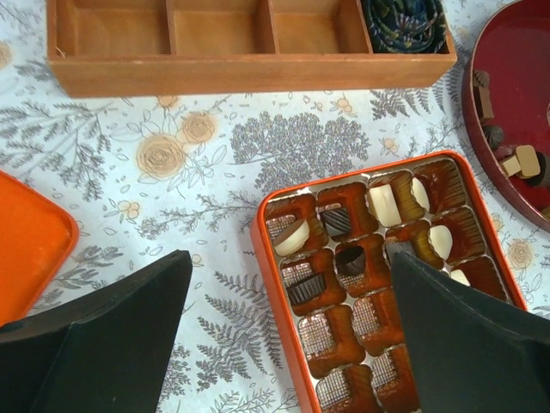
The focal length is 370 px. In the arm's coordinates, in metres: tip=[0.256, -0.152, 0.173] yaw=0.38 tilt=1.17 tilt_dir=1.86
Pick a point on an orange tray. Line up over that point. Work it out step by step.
Orange tray: at (4, 234)
Going straight down, the gripper lands at: (251, 289)
Gap right in the picture ≈ -0.184 m
Gap up in the picture ≈ 0.034 m
Picture right, in the arm's axes = (cos(yaw), sin(yaw)) = (cos(0.38), sin(0.38)) = (0.929, 0.371)
Picture up, in the arm's axes = (-sin(yaw), cos(yaw)) = (-0.371, 0.929)
Move = gap right * picture right + gap up * picture up = -0.184 * (0.929, 0.371) + 0.034 * (-0.371, 0.929) = (-0.184, -0.037) m
Target = tip + move = (0.256, -0.152) + (-0.184, -0.037) = (0.072, -0.189) m
Distance to move = sqrt((-0.184)^2 + (-0.037)^2) = 0.188 m
Lined up already (within 0.02 m)? 0.188 >= 0.02, so no
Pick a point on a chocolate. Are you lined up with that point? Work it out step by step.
Chocolate: at (541, 180)
Going straight down, the gripper lands at: (251, 289)
Gap right in the picture ≈ 0.282 m
Gap up in the picture ≈ 0.110 m
Picture right, in the arm's axes = (cos(yaw), sin(yaw)) = (cos(0.38), sin(0.38)) = (0.929, 0.371)
Picture up, in the arm's axes = (-sin(yaw), cos(yaw)) = (-0.371, 0.929)
Move = gap right * picture right + gap up * picture up = 0.282 * (0.929, 0.371) + 0.110 * (-0.371, 0.929) = (0.221, 0.207) m
Target = tip + move = (0.256, -0.152) + (0.221, 0.207) = (0.477, 0.055) m
Distance to move = sqrt(0.221^2 + 0.207^2) = 0.303 m
Lined up (within 0.02 m)? 0.303 >= 0.02, so no
